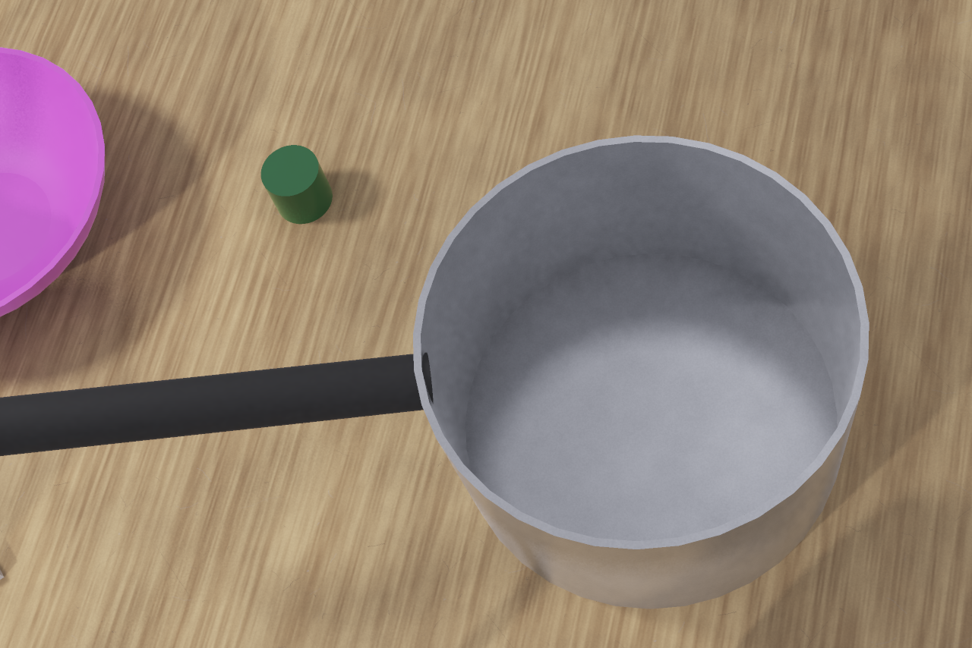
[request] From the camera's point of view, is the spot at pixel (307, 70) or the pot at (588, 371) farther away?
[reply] The spot at pixel (307, 70)
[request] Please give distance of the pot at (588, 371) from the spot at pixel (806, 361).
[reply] About 94 mm
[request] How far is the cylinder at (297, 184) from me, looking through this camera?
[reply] About 680 mm
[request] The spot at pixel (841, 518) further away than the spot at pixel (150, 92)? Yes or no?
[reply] No
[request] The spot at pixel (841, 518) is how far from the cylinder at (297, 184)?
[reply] About 285 mm
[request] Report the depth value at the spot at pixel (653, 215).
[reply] About 632 mm
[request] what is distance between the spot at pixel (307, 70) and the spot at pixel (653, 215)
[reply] About 211 mm
